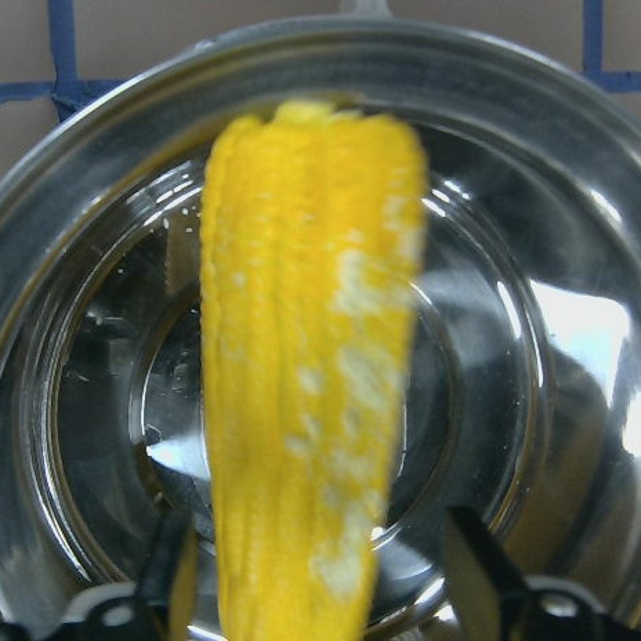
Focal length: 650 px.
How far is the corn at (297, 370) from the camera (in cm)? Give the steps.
Actual size: about 6.0 cm
Endpoints: (202, 368), (407, 374)
Apparent size = sqrt((407 - 202)^2 + (374 - 368)^2) = 205 px
Depth = focal length * actual size / apparent size = 650 * 6.0 / 205 = 19.0 cm
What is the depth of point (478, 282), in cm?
25.1
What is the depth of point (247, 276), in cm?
18.2
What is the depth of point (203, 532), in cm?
23.1
